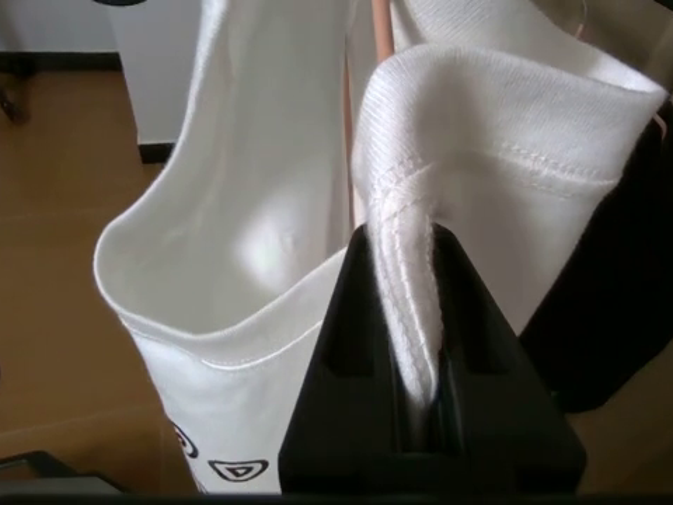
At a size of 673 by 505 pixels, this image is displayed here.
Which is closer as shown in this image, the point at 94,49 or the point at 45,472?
the point at 45,472

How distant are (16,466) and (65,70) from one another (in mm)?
1826

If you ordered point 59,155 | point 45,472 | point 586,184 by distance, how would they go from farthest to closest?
point 59,155
point 45,472
point 586,184

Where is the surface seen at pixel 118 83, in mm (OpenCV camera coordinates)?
(-970, -758, 2083)

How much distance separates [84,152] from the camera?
5.767 ft

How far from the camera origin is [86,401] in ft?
3.820

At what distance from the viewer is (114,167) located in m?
1.729

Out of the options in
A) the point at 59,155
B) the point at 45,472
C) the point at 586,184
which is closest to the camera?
the point at 586,184

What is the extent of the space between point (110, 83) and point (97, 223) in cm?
89.1

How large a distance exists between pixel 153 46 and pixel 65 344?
946 millimetres

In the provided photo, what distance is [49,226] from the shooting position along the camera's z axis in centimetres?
150.9

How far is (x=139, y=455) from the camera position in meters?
1.098

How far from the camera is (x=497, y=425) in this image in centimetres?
7.4

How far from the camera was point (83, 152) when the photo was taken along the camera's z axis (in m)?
1.762

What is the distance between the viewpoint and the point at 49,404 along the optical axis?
3.768ft

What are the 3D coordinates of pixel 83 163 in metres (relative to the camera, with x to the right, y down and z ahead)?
(-0.927, -0.329, 1.723)

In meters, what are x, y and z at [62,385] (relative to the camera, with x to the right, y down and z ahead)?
(-0.690, 0.336, 1.183)

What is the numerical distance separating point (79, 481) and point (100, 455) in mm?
277

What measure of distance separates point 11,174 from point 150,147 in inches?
18.20

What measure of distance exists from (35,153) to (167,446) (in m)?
1.242

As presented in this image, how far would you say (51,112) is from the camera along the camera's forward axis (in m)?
1.888

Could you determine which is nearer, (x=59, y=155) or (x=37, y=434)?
(x=37, y=434)

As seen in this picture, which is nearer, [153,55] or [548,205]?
[548,205]
